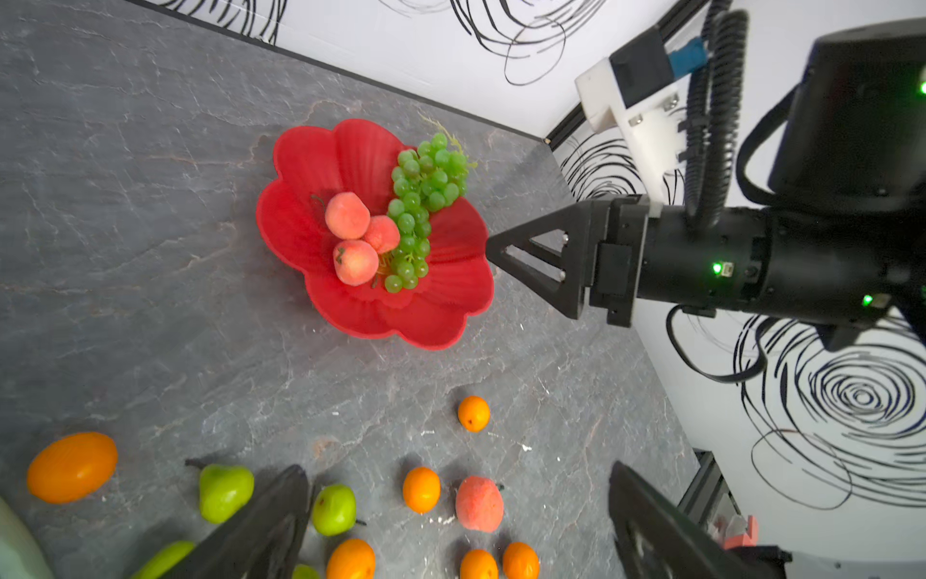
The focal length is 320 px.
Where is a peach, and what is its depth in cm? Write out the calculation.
Pixel: (345, 212)
Opposite edges: (332, 232), (362, 202)
Apparent size = sqrt((362 - 332)^2 + (232 - 202)^2) = 42 px
Real size ≈ 4.0 cm
Depth = focal length * real size / apparent size = 320 * 4.0 / 42 = 30.5 cm
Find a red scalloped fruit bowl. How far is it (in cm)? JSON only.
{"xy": [326, 161], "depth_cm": 34.2}
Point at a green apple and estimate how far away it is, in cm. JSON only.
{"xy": [335, 503], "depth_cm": 23.2}
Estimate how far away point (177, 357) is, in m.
0.234
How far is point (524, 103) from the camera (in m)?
0.690
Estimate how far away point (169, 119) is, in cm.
29.6
